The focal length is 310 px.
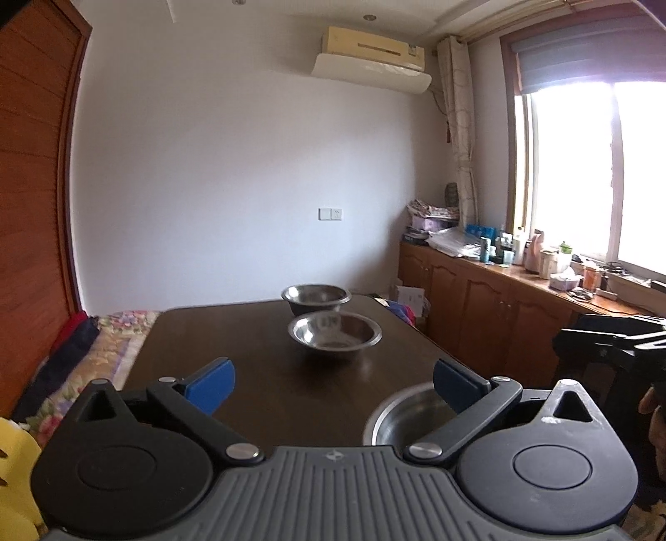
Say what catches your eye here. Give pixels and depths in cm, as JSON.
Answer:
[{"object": "dark table", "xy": [258, 333], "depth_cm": 49.3}, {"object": "big steel bowl", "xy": [408, 412], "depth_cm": 23.8}]

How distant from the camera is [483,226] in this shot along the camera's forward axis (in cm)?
177.1

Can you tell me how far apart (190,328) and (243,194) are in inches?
59.95

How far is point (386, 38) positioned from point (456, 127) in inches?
31.74

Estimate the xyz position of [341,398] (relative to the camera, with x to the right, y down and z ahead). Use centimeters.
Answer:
(0.6, 12.5, 33.4)

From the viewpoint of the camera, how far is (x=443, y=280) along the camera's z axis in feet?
5.898

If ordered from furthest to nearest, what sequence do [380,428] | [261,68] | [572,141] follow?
[261,68] > [572,141] > [380,428]

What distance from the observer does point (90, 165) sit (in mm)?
1410

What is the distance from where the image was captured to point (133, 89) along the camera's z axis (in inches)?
53.76

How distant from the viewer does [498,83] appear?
4.806ft

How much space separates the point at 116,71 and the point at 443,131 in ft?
8.028

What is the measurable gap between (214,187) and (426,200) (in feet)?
4.933

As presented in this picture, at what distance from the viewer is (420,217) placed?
2026mm

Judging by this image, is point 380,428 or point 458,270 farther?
point 458,270

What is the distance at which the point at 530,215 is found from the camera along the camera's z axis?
1.589 metres

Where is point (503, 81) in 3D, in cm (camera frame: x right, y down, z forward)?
(106.2, -130.6, 142.2)

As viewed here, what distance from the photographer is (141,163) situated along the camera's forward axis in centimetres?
155.2

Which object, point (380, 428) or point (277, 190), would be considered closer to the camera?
point (380, 428)
